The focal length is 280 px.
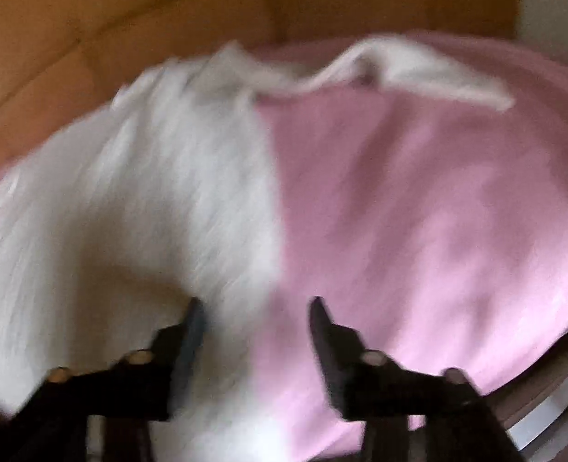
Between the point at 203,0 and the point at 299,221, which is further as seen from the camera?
the point at 203,0

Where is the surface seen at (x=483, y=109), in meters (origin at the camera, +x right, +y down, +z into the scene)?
(0.201, -0.119, 0.211)

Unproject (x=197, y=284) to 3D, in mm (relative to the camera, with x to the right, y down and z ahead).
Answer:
(-49, 31, 157)

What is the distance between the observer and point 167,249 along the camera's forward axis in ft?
0.555

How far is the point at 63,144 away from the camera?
0.289 meters

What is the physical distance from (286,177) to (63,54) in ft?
1.995

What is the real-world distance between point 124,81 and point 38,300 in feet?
1.746

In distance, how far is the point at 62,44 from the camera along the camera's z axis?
1.185 feet

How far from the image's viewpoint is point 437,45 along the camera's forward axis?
0.335 m

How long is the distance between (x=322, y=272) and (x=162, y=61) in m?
0.566

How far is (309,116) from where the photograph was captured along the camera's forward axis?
22.5 centimetres

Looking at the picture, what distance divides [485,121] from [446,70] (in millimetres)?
113

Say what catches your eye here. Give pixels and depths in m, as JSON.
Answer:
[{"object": "white ribbed knit garment", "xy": [144, 213], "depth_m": 0.186}, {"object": "pink cloth", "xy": [438, 227], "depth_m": 0.156}]

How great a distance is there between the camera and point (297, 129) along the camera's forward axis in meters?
0.215

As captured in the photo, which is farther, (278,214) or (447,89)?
(447,89)

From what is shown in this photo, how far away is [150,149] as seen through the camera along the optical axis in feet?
0.730

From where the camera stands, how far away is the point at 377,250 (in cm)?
15.4

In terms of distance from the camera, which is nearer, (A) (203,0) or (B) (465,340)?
(B) (465,340)
